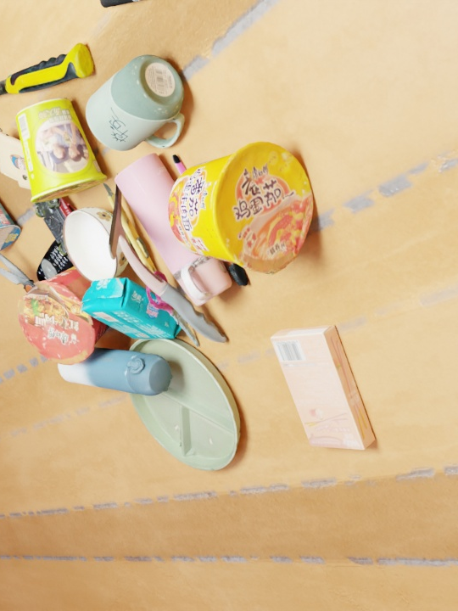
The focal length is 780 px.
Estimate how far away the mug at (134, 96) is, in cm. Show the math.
Edges: (86, 104), (183, 103)
True size across the line of sight ≈ 11.8 cm
Apparent size = √((183 − 86)² + (104 − 103)²) = 97 px
Depth = focal length × true size ÷ apparent size = 780 × 11.8 ÷ 97 = 94.9 cm
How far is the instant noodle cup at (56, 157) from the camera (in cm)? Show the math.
Edges: (42, 101), (71, 193)
True size across the line of sight ≈ 13.5 cm
Apparent size = √((71 − 42)² + (193 − 101)²) = 96 px
Depth = focal length × true size ÷ apparent size = 780 × 13.5 ÷ 96 = 109.7 cm
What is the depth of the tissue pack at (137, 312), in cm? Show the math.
Edges: (90, 285), (176, 337)
True size across the line of sight ≈ 14.3 cm
Apparent size = √((176 − 90)² + (337 − 285)²) = 100 px
Depth = focal length × true size ÷ apparent size = 780 × 14.3 ÷ 100 = 111.5 cm
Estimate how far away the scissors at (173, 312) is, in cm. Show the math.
Edges: (155, 271), (196, 346)
True size across the line of sight ≈ 11.9 cm
Apparent size = √((196 − 155)² + (346 − 271)²) = 85 px
Depth = focal length × true size ÷ apparent size = 780 × 11.9 ÷ 85 = 109.2 cm
